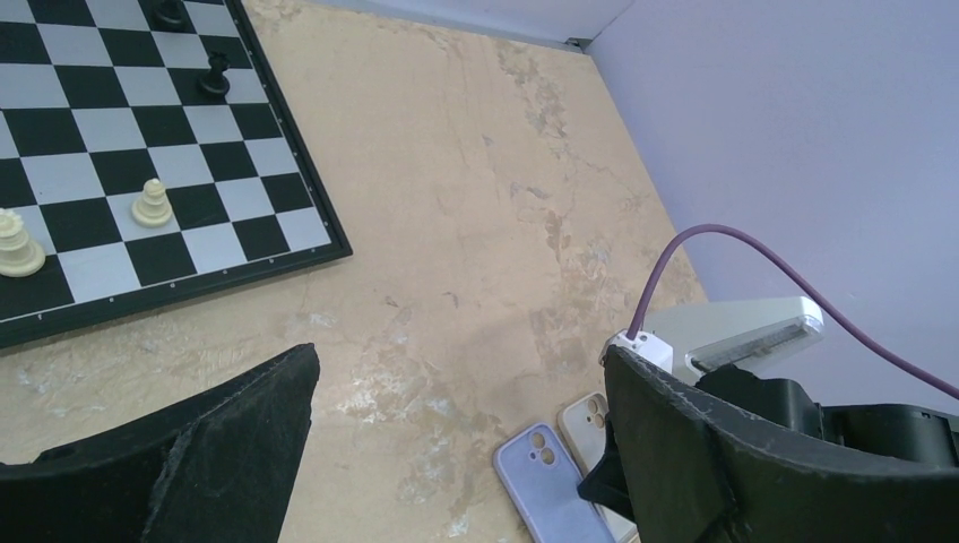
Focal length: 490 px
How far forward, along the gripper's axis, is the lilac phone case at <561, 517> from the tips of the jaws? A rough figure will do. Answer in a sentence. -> Depth-wise, along the approach, the lilac phone case at <561, 517> lies in front of the fingers by 0.06 metres.
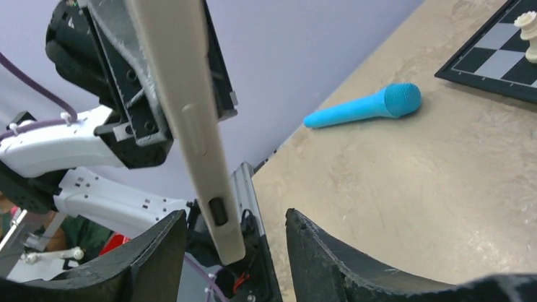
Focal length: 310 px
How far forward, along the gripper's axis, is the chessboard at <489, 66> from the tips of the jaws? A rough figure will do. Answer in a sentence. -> Depth-wise, along the approach, the chessboard at <489, 66> lies in front of the fingers by 0.26 metres.
